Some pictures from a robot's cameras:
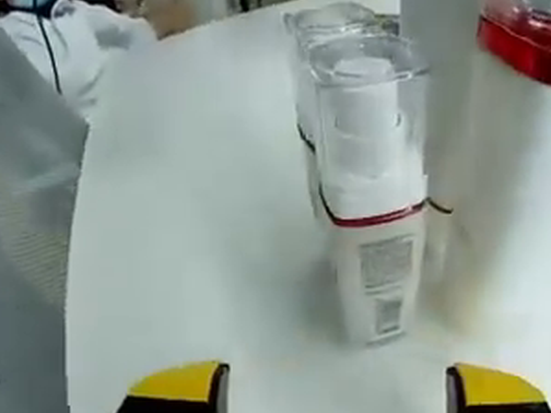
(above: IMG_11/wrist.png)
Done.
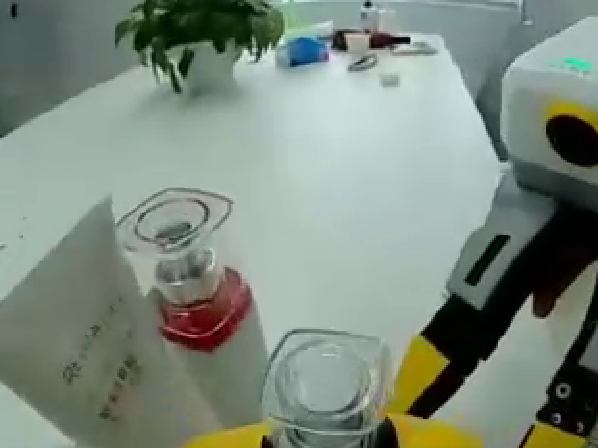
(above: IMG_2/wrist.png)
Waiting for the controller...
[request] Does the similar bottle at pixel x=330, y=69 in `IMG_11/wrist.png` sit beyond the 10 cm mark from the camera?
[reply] no
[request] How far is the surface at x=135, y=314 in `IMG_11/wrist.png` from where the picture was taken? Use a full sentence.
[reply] The z-distance from the camera to the surface at x=135, y=314 in `IMG_11/wrist.png` is 19.4 cm.
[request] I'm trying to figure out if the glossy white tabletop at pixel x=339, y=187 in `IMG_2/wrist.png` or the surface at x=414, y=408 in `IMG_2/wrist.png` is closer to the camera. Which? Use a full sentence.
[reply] Of the glossy white tabletop at pixel x=339, y=187 in `IMG_2/wrist.png` and the surface at x=414, y=408 in `IMG_2/wrist.png`, the one in front from the camera's view is the surface at x=414, y=408 in `IMG_2/wrist.png`.
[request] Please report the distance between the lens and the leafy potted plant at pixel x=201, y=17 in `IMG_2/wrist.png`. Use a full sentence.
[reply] The leafy potted plant at pixel x=201, y=17 in `IMG_2/wrist.png` has a depth from the camera of 77.6 cm.
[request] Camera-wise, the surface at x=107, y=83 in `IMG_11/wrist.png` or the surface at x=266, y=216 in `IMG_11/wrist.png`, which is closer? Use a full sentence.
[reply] Between the surface at x=266, y=216 in `IMG_11/wrist.png` and the surface at x=107, y=83 in `IMG_11/wrist.png`, the nearer to the camera turns out to be the surface at x=266, y=216 in `IMG_11/wrist.png`.
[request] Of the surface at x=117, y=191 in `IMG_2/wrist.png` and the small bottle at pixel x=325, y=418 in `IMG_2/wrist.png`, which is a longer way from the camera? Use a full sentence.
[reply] Of the surface at x=117, y=191 in `IMG_2/wrist.png` and the small bottle at pixel x=325, y=418 in `IMG_2/wrist.png`, the more remote from the camera is the surface at x=117, y=191 in `IMG_2/wrist.png`.
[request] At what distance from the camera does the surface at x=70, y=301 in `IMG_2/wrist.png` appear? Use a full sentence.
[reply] From where the picture was taken, the surface at x=70, y=301 in `IMG_2/wrist.png` is about 9.1 cm away.
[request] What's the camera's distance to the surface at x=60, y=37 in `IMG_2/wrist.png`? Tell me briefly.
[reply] The surface at x=60, y=37 in `IMG_2/wrist.png` sits 242.6 cm from the camera.
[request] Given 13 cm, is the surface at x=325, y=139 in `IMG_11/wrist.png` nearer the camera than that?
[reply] yes
